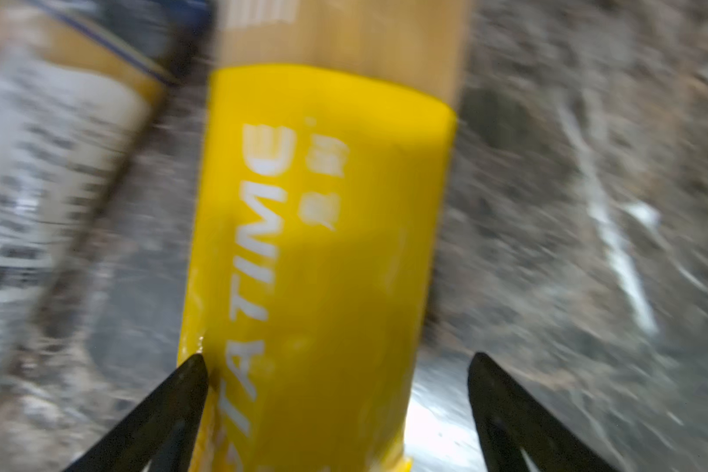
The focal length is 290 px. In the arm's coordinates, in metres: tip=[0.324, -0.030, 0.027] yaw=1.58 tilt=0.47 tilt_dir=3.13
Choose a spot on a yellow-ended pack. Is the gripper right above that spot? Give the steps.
Yellow-ended pack: pixel (279, 318)
Spot straight below the gripper: (333, 371)
Offset right in the image ≈ -0.014 m
Offset up in the image ≈ 0.023 m
Image right, in the arm's axes = (cos(yaw), sin(yaw)) = (cos(1.58), sin(1.58)) = (-0.009, 1.000)
Image up, in the arm's axes = (-sin(yaw), cos(yaw)) = (-1.000, -0.009)
Move = offset right × image right + offset up × image up = -0.014 × (-0.009, 1.000) + 0.023 × (-1.000, -0.009) = (-0.023, -0.014) m
New position = tip + move = (0.324, -0.030) + (-0.023, -0.014) = (0.301, -0.044) m
Distance to move = √((-0.023)² + (-0.014)²) = 0.027 m
Lined up (within 0.02 m)? 0.027 ≥ 0.02, so no
